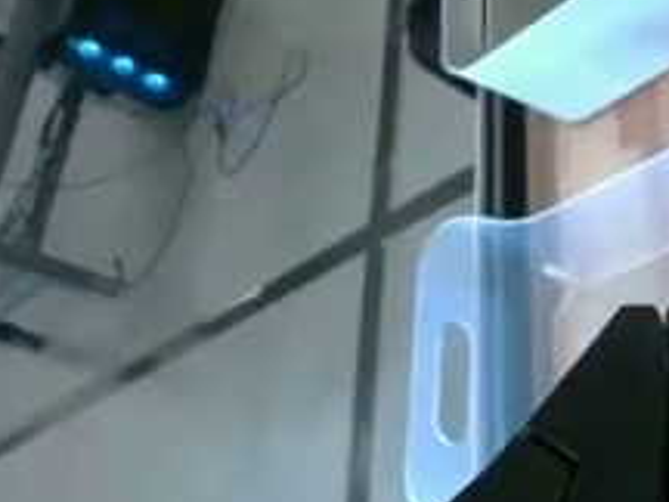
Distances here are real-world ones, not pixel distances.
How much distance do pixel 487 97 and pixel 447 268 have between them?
6.73 inches

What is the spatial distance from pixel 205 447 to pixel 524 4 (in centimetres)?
233.0

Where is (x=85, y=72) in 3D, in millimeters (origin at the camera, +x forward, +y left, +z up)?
(3780, 836, 628)

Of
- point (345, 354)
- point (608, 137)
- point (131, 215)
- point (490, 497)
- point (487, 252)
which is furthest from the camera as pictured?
point (131, 215)

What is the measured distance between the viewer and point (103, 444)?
10.862 feet

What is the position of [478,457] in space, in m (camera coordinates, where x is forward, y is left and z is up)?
(0.449, -0.065, -0.092)

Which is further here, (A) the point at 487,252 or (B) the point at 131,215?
(B) the point at 131,215

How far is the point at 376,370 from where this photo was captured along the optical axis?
7.323ft

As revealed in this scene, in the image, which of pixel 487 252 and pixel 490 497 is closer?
pixel 490 497

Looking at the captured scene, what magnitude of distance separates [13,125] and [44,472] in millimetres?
1176

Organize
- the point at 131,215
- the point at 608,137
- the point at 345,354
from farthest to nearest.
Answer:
the point at 131,215 → the point at 345,354 → the point at 608,137

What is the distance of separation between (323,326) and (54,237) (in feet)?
7.14

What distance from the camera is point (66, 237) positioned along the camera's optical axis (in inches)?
169.08

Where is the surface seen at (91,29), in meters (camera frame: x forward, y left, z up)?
(3.699, 0.802, 0.765)

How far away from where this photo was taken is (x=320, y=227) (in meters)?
2.69

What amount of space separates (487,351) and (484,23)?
0.19m

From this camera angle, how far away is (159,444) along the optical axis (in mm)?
3007

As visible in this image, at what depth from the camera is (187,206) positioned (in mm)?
3514

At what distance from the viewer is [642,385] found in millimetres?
81

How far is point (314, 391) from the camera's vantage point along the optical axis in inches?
95.13

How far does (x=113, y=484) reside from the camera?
3.15m

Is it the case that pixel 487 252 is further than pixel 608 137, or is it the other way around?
pixel 608 137

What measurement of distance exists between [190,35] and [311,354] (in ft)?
5.85
